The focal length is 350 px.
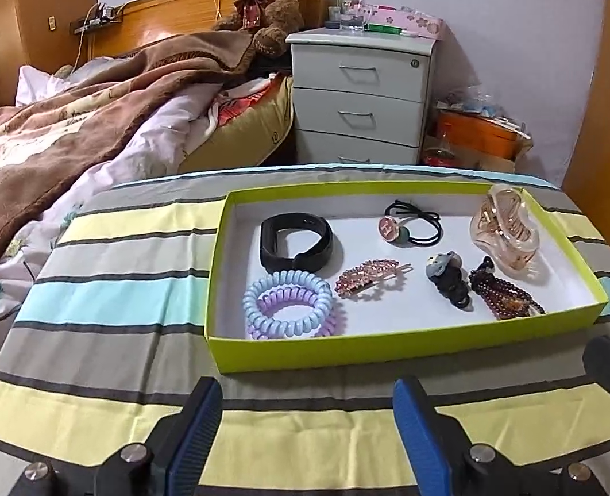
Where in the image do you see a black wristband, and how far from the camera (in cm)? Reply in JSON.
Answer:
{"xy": [296, 242], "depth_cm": 27.8}

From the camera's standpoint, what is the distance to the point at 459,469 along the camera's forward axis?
6.5 centimetres

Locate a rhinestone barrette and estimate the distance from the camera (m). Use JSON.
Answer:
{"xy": [369, 277], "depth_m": 0.244}

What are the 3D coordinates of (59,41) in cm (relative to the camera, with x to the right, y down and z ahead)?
(-136.7, -123.1, 138.4)

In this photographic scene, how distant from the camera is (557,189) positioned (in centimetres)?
36.5

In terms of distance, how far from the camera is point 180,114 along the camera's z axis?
0.704m

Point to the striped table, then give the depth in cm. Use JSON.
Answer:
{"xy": [289, 448], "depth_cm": 15.8}

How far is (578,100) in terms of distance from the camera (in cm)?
97.5

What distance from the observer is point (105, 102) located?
2.964 ft

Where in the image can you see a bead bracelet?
(507,293)

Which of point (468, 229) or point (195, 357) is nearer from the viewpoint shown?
point (195, 357)

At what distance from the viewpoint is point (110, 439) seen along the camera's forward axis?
0.155 m

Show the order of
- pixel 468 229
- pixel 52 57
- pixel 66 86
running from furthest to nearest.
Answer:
pixel 52 57 → pixel 66 86 → pixel 468 229

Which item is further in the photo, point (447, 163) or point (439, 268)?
point (447, 163)

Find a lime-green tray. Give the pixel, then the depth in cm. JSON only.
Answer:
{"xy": [404, 345], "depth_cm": 18.2}

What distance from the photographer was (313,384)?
18.6 centimetres

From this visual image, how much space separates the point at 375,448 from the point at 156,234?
24.8cm

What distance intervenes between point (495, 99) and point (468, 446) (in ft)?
4.664

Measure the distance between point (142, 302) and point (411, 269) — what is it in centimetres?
19.9

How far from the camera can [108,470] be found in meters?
0.060

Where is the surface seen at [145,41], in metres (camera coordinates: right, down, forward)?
(-0.815, -1.102, 1.482)

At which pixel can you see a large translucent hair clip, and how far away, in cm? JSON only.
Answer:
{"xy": [507, 233], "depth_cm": 23.8}

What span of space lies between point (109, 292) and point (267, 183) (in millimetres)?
186
